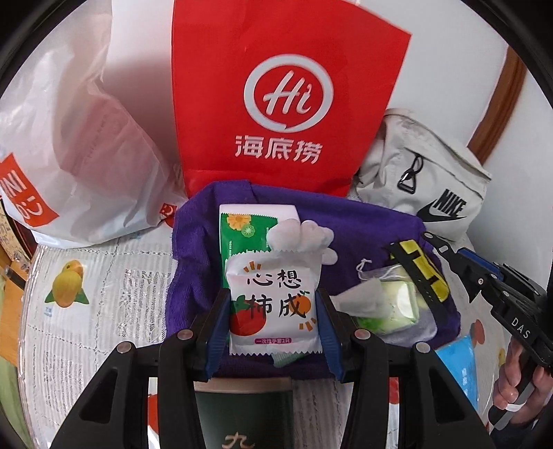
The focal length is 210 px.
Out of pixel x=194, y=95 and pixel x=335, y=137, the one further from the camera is pixel x=335, y=137.
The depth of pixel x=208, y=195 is 23.0 cm.
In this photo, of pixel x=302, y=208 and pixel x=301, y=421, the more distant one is pixel x=302, y=208.
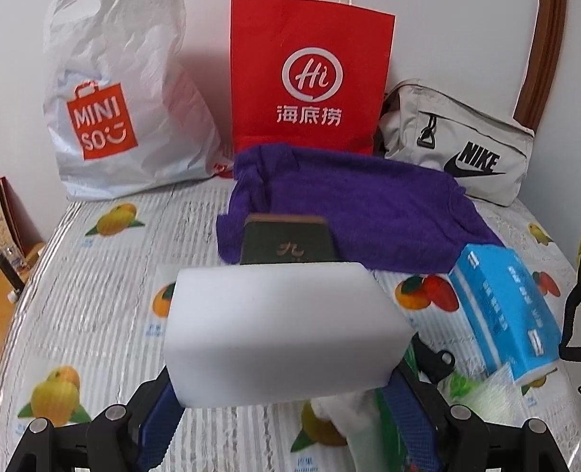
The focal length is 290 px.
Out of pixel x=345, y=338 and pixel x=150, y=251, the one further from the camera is pixel x=150, y=251.
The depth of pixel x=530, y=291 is 23.0 cm.
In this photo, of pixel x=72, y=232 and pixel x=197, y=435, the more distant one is pixel x=72, y=232.
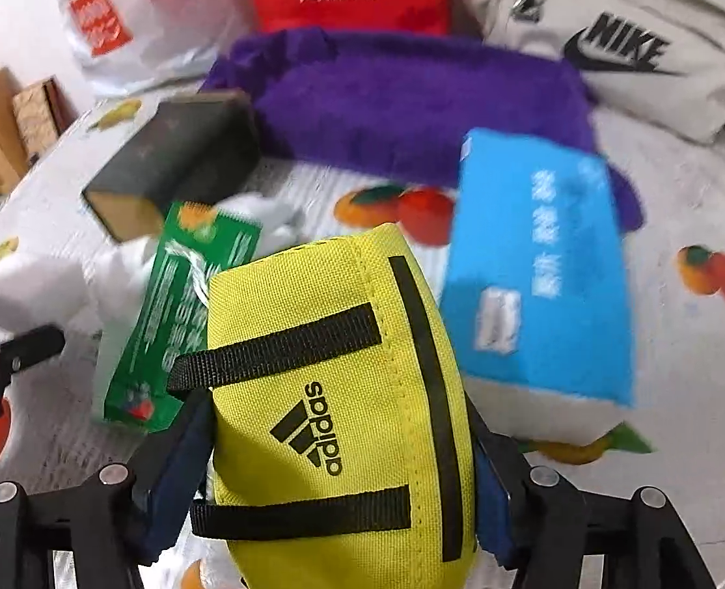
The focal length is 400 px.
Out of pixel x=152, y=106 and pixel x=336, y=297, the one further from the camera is pixel x=152, y=106.
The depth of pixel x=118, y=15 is 30.6 cm.
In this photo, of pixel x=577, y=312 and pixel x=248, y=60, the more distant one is pixel x=248, y=60.
